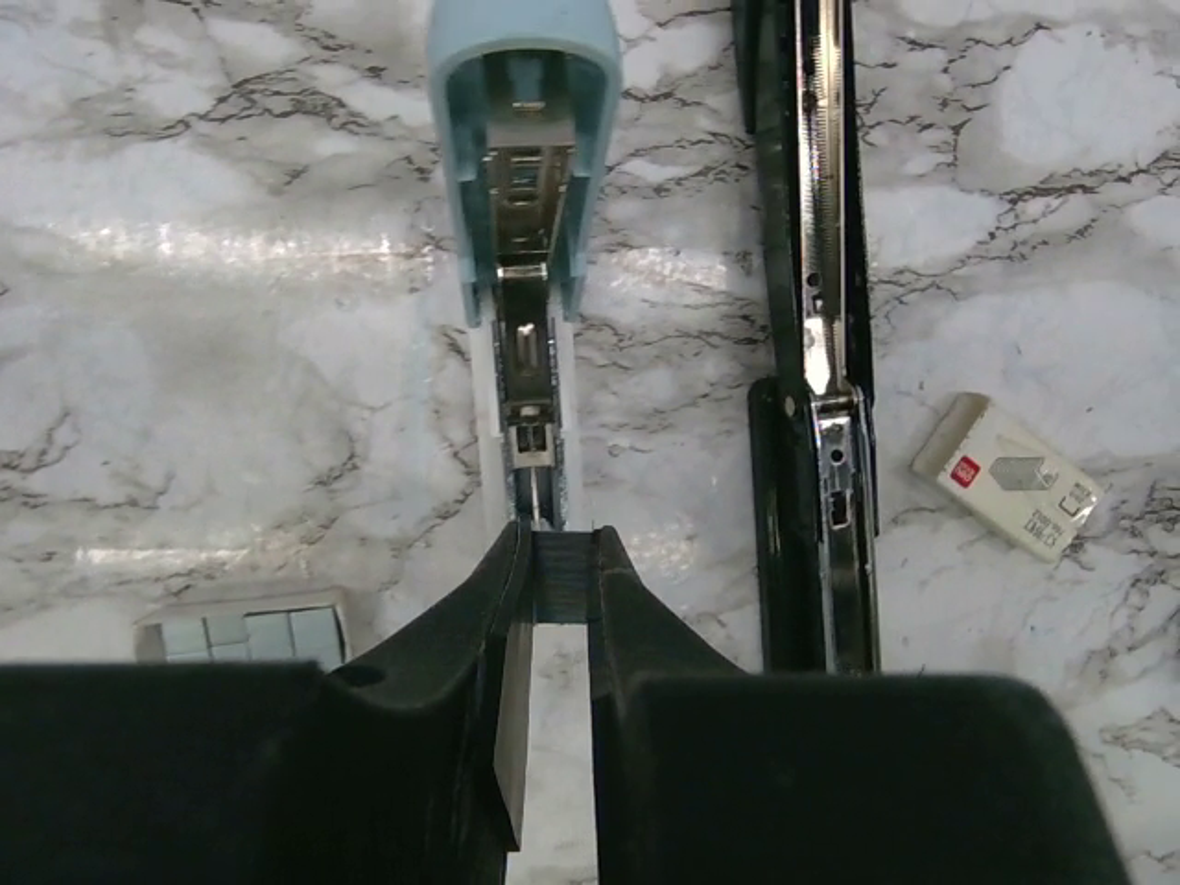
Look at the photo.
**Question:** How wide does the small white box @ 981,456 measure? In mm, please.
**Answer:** approximately 31 millimetres

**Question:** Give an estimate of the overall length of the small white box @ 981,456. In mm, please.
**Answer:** approximately 56 millimetres

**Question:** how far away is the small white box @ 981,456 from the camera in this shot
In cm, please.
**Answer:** approximately 22.5 centimetres

